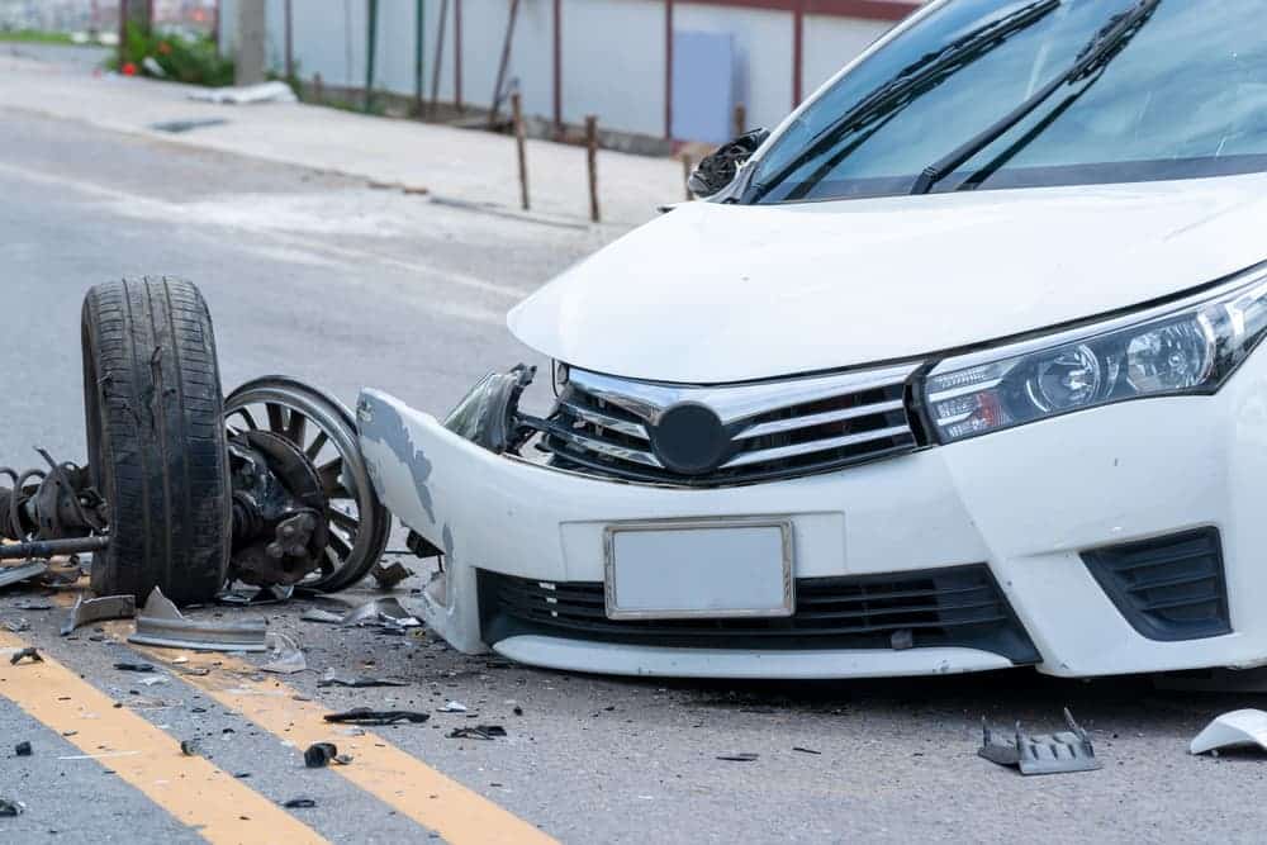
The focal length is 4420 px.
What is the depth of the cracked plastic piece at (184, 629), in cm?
990.6
